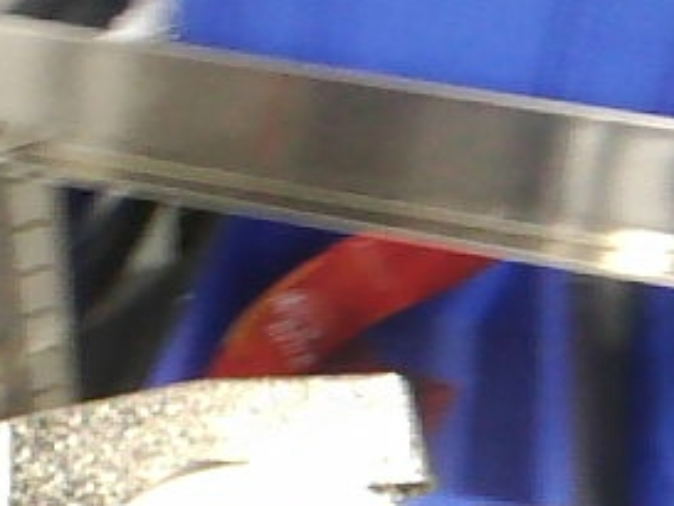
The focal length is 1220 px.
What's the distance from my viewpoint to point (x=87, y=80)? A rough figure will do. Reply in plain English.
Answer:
706 mm.
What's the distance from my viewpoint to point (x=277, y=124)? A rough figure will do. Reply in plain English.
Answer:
683 mm.
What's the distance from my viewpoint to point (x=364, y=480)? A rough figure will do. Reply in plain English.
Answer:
120 mm.
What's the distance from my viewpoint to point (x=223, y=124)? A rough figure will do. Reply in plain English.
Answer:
690 mm.
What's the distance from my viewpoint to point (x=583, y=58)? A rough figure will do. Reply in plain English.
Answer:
684 mm.
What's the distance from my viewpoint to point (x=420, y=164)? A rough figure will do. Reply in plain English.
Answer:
684 mm.
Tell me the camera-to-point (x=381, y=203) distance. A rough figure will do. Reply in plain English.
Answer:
The depth is 693 mm.
